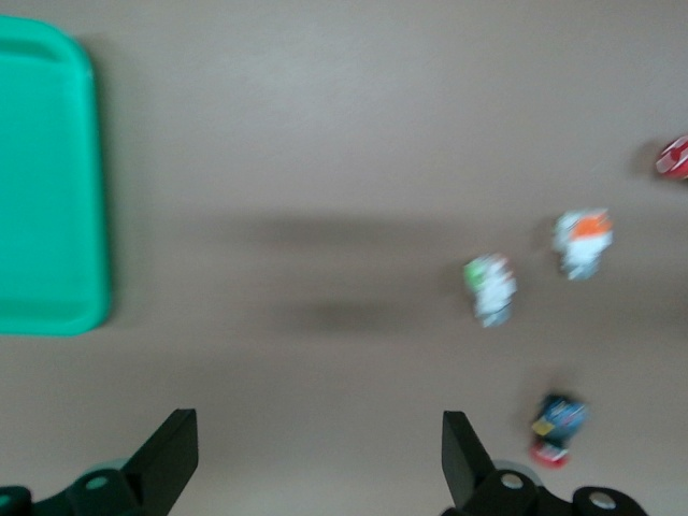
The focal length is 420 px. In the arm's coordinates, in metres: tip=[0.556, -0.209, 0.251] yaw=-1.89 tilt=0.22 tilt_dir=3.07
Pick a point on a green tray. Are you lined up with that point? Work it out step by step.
Green tray: at (54, 241)
Going straight down, the gripper lands at: (321, 248)
Offset right in the picture ≈ -0.251 m
Offset up in the picture ≈ 0.017 m
Picture right, in the arm's axes = (cos(yaw), sin(yaw)) = (cos(-1.89), sin(-1.89)) = (-0.314, -0.949)
Picture up, in the arm's axes = (-sin(yaw), cos(yaw)) = (0.949, -0.314)
Move = offset right · picture right + offset up · picture up = -0.251 · (-0.314, -0.949) + 0.017 · (0.949, -0.314) = (0.095, 0.233) m
Target = tip + move = (0.556, -0.209) + (0.095, 0.233) = (0.651, 0.024) m
Distance to move = √(0.095² + 0.233²) = 0.252 m
Lined up (within 0.02 m)? 0.252 ≥ 0.02, so no
